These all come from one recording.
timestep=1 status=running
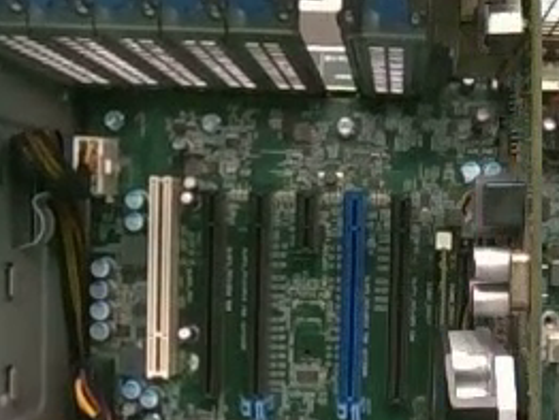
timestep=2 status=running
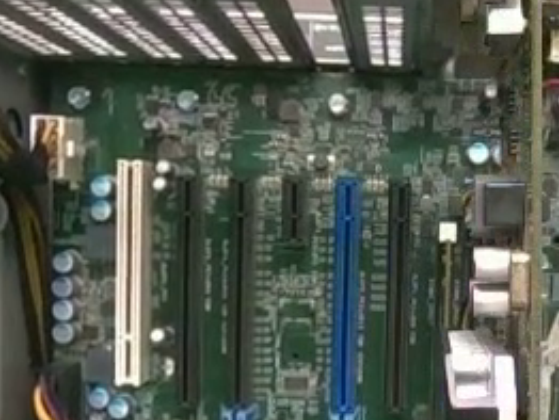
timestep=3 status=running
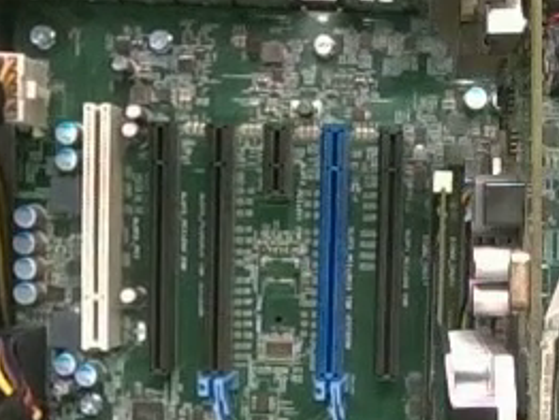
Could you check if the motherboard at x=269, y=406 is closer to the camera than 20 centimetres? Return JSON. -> {"result": false}
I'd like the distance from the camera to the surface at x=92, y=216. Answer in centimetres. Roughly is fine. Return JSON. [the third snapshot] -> {"result_cm": 31}
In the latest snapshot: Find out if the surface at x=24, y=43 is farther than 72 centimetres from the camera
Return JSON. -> {"result": false}
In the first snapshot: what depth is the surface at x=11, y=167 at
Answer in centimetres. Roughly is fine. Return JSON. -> {"result_cm": 34}
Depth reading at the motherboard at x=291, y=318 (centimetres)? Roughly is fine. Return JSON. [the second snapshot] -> {"result_cm": 34}
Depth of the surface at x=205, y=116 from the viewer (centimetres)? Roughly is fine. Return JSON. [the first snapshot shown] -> {"result_cm": 38}
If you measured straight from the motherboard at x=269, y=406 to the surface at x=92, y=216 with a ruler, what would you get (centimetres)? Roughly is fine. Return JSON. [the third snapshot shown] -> {"result_cm": 9}
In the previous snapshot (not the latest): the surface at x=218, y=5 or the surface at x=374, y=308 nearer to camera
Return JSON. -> {"result": "surface at x=218, y=5"}
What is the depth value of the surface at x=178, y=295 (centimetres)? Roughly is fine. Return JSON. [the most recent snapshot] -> {"result_cm": 32}
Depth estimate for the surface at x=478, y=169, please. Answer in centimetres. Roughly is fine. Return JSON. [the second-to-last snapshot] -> {"result_cm": 33}
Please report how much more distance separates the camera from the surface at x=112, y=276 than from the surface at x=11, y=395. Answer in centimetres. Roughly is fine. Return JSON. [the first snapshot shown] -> {"result_cm": 5}
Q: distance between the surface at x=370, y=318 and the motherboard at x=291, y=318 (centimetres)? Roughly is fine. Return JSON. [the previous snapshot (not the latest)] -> {"result_cm": 3}
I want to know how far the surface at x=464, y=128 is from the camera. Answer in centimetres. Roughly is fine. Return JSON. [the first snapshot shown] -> {"result_cm": 37}
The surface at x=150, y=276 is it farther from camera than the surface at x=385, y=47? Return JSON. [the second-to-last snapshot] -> {"result": true}
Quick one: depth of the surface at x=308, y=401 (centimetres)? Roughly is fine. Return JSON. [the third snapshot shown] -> {"result_cm": 31}
